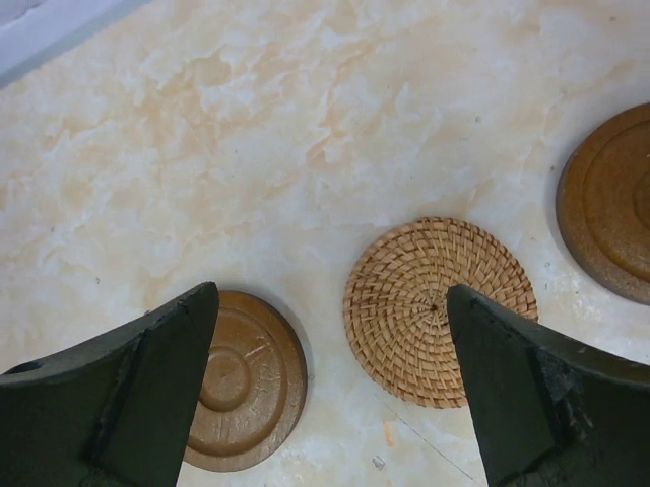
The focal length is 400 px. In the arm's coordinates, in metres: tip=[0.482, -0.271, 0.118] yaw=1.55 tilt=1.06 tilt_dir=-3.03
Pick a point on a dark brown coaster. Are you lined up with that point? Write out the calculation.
Dark brown coaster: at (603, 190)
Going straight down, the gripper lands at: (370, 302)
Gap right in the picture ≈ 0.127 m
Gap up in the picture ≈ 0.058 m
Picture right, in the arm's axes = (cos(yaw), sin(yaw)) = (cos(1.55), sin(1.55)) = (0.021, 1.000)
Picture up, in the arm's axes = (-sin(yaw), cos(yaw)) = (-1.000, 0.021)
Move = gap right × picture right + gap up × picture up = 0.127 × (0.021, 1.000) + 0.058 × (-1.000, 0.021) = (-0.055, 0.128) m
Target = tip + move = (0.482, -0.271) + (-0.055, 0.128) = (0.427, -0.143) m
Length of the move = √((-0.055)² + 0.128²) = 0.139 m
Lined up (within 0.02 m)? 0.139 ≥ 0.02, so no
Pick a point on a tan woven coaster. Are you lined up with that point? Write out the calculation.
Tan woven coaster: at (400, 281)
Going straight down, the gripper lands at: (370, 302)
Gap right in the picture ≈ 0.018 m
Gap up in the picture ≈ 0.011 m
Picture right, in the arm's axes = (cos(yaw), sin(yaw)) = (cos(1.55), sin(1.55)) = (0.021, 1.000)
Picture up, in the arm's axes = (-sin(yaw), cos(yaw)) = (-1.000, 0.021)
Move = gap right × picture right + gap up × picture up = 0.018 × (0.021, 1.000) + 0.011 × (-1.000, 0.021) = (-0.011, 0.018) m
Target = tip + move = (0.482, -0.271) + (-0.011, 0.018) = (0.471, -0.253) m
Length of the move = √((-0.011)² + 0.018²) = 0.021 m
Lined up (within 0.02 m)? 0.021 ≥ 0.02, so no
